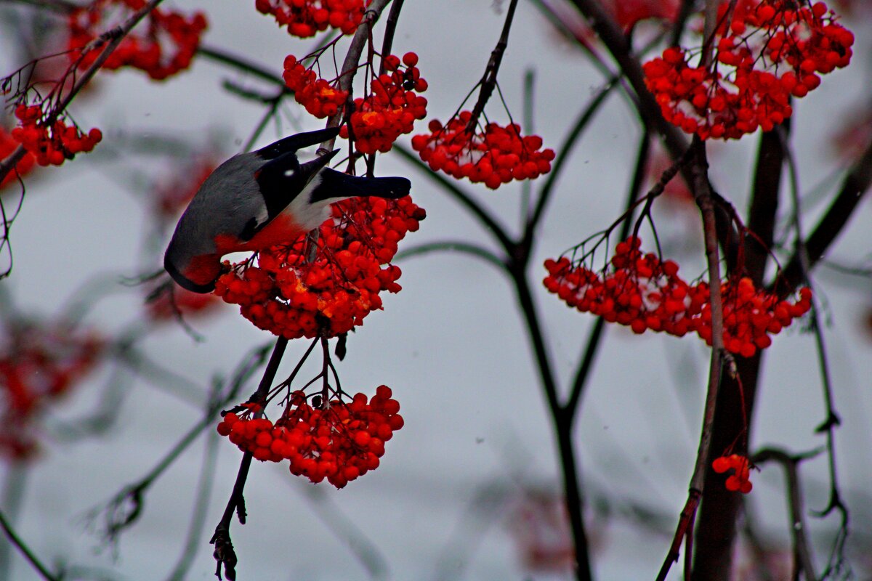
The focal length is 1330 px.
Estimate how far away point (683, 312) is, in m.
0.730
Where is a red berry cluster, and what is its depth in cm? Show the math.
Location: (672, 301)
Opposite edges: (546, 277), (803, 314)
Size in pixels = sqrt((803 - 546)**2 + (314 - 277)**2) = 260 px
Real size ~ 14.3 cm
Distance from the camera = focal length * real size / size in pixels = 1330 * 14.3 / 260 = 73.2 cm
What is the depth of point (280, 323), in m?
0.631
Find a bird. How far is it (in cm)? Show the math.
Location: (263, 205)
Opposite edges: (164, 254), (405, 178)
Size in pixels = sqrt((405 - 164)**2 + (254 - 178)**2) = 253 px
Real size ~ 14.1 cm
Distance from the camera = focal length * real size / size in pixels = 1330 * 14.1 / 253 = 74.1 cm
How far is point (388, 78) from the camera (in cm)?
64.3
